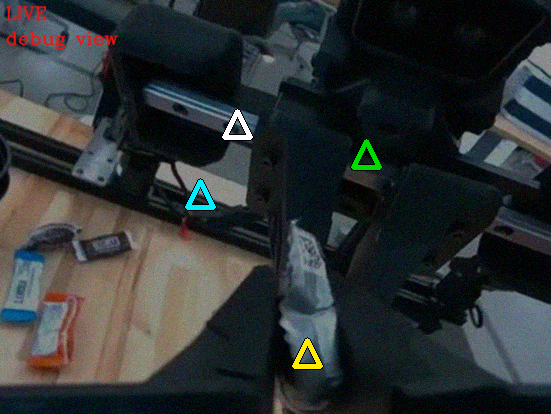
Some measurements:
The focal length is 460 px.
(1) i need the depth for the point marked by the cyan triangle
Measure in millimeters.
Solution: around 740 mm
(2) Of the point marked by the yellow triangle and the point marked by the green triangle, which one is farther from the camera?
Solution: the point marked by the green triangle
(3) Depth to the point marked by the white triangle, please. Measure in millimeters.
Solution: around 162 mm
